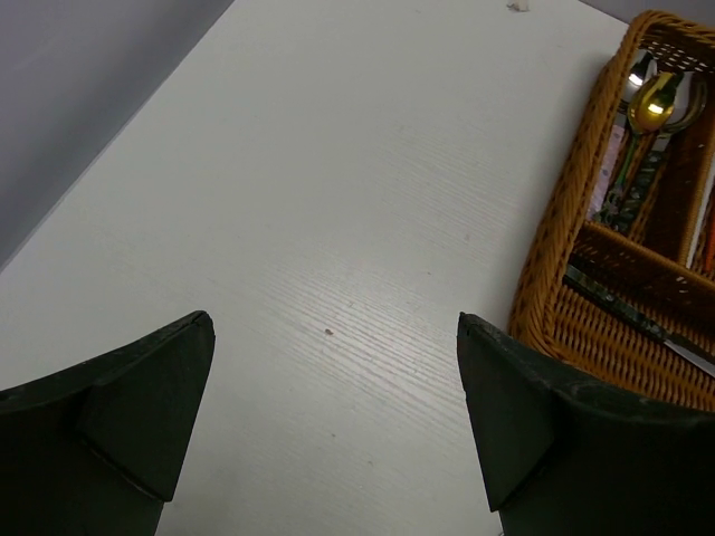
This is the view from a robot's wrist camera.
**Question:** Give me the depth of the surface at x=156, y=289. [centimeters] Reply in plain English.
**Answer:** Measured from the camera, the surface at x=156, y=289 is 35.3 cm away.

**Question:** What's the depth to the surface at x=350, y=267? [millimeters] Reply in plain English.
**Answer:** Along the camera's viewing axis, the surface at x=350, y=267 is 377 mm out.

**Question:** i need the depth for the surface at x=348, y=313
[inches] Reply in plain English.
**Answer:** Seen from the camera, the surface at x=348, y=313 lies at a depth of 14.3 in.

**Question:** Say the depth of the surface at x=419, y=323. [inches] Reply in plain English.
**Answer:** The surface at x=419, y=323 lies at roughly 14.5 in from the camera.

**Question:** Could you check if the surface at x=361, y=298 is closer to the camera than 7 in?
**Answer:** No.

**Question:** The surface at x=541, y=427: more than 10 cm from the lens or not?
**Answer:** No.

